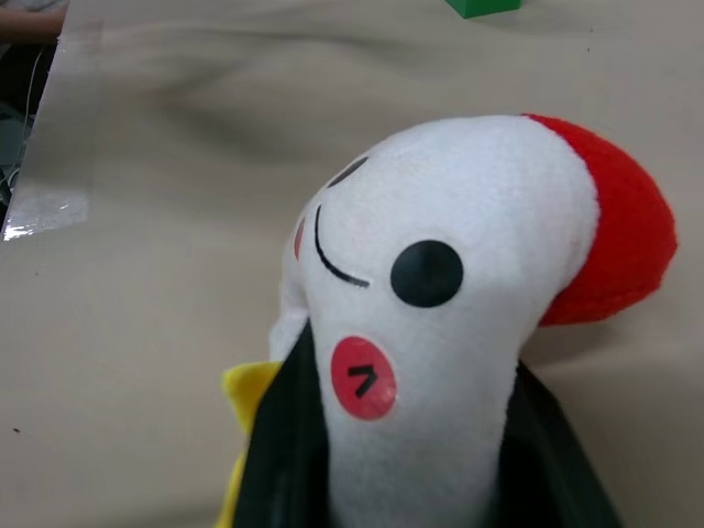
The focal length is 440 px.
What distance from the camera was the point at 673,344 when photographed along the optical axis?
3.68 inches

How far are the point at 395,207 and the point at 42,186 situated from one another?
155 millimetres

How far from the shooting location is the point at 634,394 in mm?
88

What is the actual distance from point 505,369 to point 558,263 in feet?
0.059

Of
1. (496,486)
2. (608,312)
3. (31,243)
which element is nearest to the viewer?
(496,486)

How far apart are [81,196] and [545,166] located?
0.153 metres

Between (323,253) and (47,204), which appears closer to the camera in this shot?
(323,253)

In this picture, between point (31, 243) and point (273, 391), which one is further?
point (31, 243)

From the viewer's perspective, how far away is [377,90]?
0.581 feet

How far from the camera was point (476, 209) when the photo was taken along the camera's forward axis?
0.202ft

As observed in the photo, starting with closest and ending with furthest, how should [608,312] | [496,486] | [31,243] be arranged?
[496,486]
[608,312]
[31,243]

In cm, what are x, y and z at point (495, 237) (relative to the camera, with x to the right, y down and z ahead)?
(2.0, -0.4, 6.0)

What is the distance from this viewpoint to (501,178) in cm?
6.4

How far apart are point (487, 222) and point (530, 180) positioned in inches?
0.41

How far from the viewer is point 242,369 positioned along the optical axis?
0.084 meters

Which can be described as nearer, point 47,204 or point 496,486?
point 496,486

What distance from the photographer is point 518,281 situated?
60 mm

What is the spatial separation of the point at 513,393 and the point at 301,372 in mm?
32

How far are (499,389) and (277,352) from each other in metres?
0.049

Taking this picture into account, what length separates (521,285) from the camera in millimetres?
60

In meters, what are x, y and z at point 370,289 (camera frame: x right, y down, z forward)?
(0.003, 0.004, 0.063)

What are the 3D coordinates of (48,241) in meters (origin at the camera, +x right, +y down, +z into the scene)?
(-0.097, -0.007, 0.141)

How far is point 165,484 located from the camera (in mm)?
87
